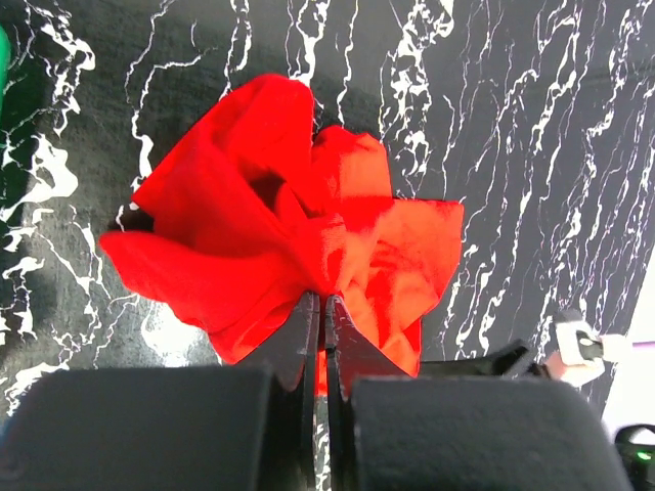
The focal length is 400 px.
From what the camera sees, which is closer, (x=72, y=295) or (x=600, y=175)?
(x=72, y=295)

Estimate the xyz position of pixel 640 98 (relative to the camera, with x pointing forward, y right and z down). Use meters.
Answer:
(0.571, 0.450, -0.218)

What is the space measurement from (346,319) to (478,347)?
448 millimetres

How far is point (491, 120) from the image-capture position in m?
0.435

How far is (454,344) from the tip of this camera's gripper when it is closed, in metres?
0.378

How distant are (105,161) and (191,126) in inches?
2.47

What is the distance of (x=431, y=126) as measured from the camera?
396mm

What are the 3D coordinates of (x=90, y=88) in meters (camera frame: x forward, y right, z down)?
(0.254, -0.154, -0.104)

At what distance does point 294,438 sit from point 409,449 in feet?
0.099

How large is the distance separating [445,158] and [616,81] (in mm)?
323

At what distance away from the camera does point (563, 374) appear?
34.7 centimetres

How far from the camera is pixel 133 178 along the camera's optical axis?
27.7 centimetres

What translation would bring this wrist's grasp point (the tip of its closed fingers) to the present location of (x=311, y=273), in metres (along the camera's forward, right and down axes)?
(0.003, -0.005, -0.010)

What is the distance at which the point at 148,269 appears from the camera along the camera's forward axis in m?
0.240

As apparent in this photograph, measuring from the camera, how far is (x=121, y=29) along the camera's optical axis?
0.256m

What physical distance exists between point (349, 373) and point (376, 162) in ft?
0.829

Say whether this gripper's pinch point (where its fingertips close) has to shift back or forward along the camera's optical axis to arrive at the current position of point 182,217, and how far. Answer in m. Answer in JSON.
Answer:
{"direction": "forward", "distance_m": 0.092}

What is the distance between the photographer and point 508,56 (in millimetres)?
428

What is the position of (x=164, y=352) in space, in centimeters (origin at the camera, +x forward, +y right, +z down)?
(31.2, -13.0, 8.1)

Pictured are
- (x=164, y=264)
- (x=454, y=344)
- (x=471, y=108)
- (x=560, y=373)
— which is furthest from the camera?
(x=454, y=344)

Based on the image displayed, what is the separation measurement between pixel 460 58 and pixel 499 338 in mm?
346

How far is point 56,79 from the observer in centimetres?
24.5

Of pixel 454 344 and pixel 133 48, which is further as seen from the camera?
pixel 454 344

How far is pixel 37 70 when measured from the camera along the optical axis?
0.239 m

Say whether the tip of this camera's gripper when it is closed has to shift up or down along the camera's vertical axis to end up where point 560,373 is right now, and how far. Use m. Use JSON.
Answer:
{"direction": "down", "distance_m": 0.092}

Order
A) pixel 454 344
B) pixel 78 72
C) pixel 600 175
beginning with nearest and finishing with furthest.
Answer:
1. pixel 78 72
2. pixel 454 344
3. pixel 600 175

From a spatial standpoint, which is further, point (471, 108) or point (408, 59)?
point (471, 108)
